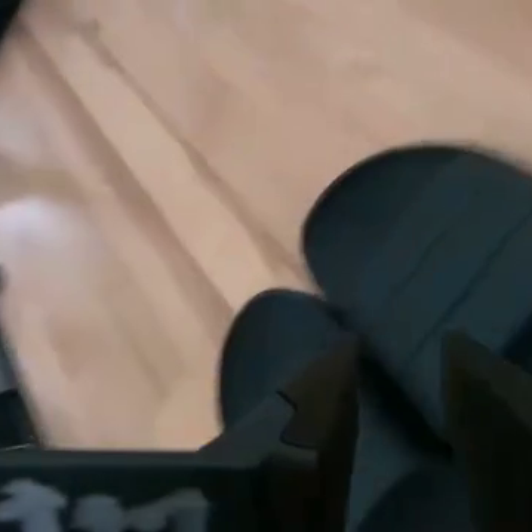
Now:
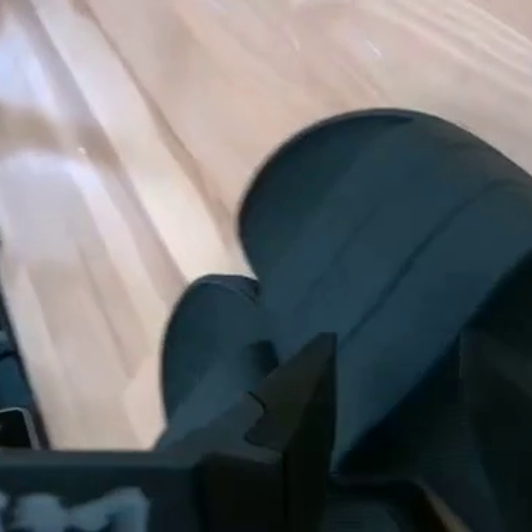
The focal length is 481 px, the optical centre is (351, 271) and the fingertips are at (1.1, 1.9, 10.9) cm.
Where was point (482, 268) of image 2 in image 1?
out of view
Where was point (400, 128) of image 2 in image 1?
[463, 157]
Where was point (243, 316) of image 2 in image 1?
[309, 325]
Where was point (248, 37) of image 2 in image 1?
[289, 89]
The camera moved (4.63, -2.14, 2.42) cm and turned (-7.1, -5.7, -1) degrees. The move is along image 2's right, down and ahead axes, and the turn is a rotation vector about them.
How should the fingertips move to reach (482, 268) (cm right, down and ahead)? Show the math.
Match in image 1: out of view, so can't triangulate
Depth: about 11.6 cm
Right of the camera = (x - centre x) * depth / focal length = (482 - 351) * 11.6 / 481 = 3.2 cm
Down from the camera = (y - centre y) * depth / focal length = (268 - 271) * 11.6 / 481 = -0.1 cm
Offset = (right, down, depth) - fingertips = (3.2, -0.1, 11.6) - (1.1, 1.9, 10.9) = (2.1, -2.0, 0.7) cm
Between the fingers? maybe
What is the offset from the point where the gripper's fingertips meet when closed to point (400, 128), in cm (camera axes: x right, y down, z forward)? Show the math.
Match in image 1: (463, 157)
Lens distortion: small
Without the rotation = (463, 157) rotated by (7.1, 5.7, 1) degrees = (523, 90)
Parallax in x = 523 - 400 = 123 px
Pixels from centre = 523 - 351 = 172 px
Depth = (focal length * move right - pixels from centre * move ahead) / parallax = (481 * 4.63 - 172 * 2.42) / 123 = (2227.03 - 416.24) / 123 = 1810.79 / 123 = 14.7 cm
Right of the camera = (x - centre x) * depth / focal length = (400 - 351) * 14.7 / 481 = 1.5 cm
Down from the camera = (y - centre y) * depth / focal length = (128 - 271) * 14.7 / 481 = -4.4 cm
Offset = (right, down, depth) - fingertips = (1.5, -4.4, 14.7) - (1.1, 1.9, 10.9) = (0.4, -6.3, 3.8) cm
Between the fingers? no
